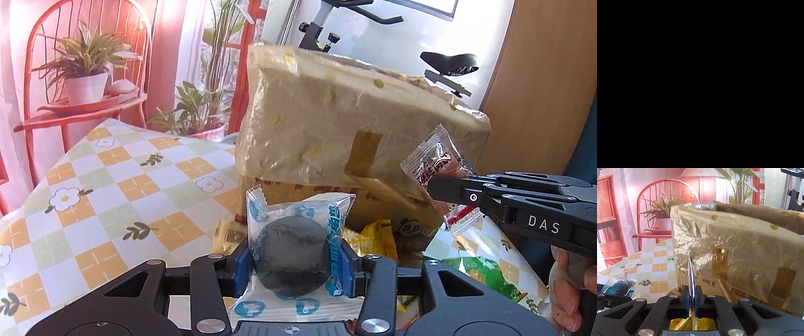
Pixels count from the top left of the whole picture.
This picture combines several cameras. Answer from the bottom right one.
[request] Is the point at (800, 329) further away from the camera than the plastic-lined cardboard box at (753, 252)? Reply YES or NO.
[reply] NO
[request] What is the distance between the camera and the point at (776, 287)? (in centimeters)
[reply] Somewhere near 20.6cm.
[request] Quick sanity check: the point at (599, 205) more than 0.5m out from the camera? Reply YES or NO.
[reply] YES
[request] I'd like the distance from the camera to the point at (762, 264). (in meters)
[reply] About 0.209m from the camera.
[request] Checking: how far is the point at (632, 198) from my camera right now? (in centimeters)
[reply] The point at (632, 198) sits about 83.9cm away.
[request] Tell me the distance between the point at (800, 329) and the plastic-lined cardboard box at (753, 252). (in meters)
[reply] Roughly 0.167m in a straight line.
